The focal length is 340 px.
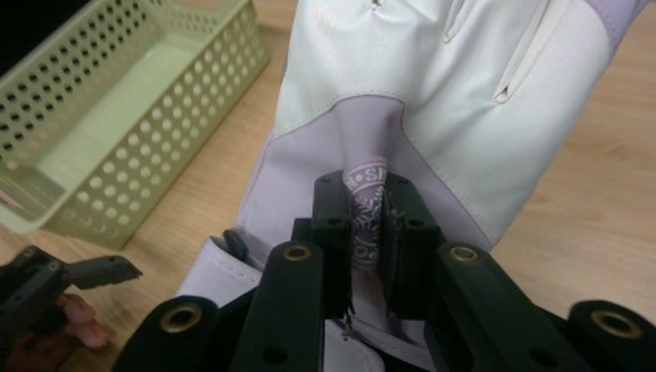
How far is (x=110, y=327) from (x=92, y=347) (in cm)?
2.4

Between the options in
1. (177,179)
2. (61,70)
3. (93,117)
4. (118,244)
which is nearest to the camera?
(118,244)

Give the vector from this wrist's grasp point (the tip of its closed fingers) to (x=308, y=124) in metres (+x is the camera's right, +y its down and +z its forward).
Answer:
(-0.015, -0.027, 0.003)

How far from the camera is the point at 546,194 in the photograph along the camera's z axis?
0.26 meters

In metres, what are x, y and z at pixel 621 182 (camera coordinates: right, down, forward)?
(0.220, -0.003, 0.250)

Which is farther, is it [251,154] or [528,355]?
[251,154]

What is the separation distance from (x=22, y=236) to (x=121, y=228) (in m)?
0.14

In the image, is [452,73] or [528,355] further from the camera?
[452,73]

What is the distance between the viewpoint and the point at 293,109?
0.398 ft

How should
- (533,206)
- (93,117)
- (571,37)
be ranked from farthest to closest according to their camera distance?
(93,117), (533,206), (571,37)

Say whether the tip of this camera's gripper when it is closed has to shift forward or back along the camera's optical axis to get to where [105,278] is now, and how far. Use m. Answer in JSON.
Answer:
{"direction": "forward", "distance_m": 0.110}

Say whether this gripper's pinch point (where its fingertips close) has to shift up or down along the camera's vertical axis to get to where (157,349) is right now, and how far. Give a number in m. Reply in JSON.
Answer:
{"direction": "down", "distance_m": 0.017}

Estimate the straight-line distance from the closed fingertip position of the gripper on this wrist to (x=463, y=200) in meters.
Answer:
0.04

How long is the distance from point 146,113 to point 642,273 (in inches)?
15.10

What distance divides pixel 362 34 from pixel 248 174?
24.6 centimetres

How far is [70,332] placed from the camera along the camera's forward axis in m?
0.24

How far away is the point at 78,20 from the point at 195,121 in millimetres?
210

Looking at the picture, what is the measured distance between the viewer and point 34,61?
366mm

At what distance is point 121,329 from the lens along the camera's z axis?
27.7 cm

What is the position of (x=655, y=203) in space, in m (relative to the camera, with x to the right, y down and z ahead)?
(0.233, 0.013, 0.238)

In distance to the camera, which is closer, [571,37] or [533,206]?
[571,37]

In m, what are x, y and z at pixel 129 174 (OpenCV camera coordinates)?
(-0.172, -0.010, 0.290)

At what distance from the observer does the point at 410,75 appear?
9.9 centimetres

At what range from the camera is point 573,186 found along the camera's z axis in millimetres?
256

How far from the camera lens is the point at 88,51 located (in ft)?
1.33

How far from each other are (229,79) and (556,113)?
1.040ft

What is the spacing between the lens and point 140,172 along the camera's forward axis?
300 millimetres
